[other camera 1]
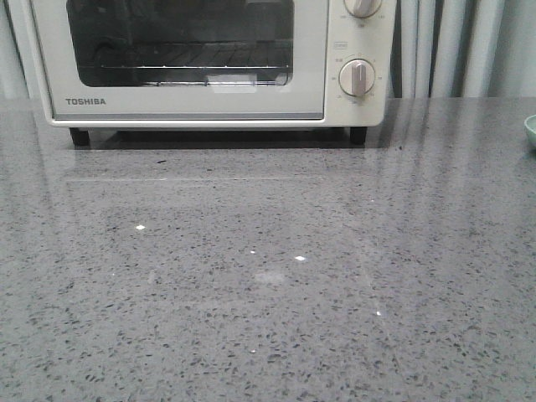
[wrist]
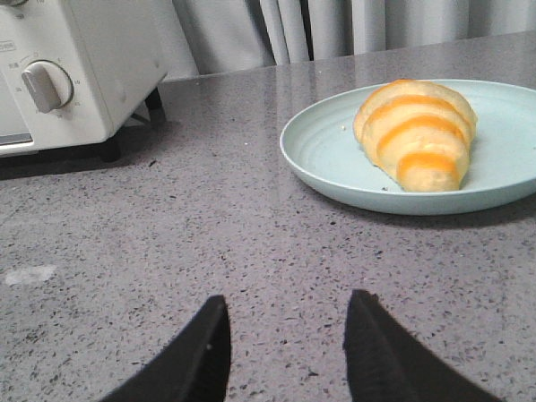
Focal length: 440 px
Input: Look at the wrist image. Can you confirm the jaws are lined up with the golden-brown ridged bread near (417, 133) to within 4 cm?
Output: nope
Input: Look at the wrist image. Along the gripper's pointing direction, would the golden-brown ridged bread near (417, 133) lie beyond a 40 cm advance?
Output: nope
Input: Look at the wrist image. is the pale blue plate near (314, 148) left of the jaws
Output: nope
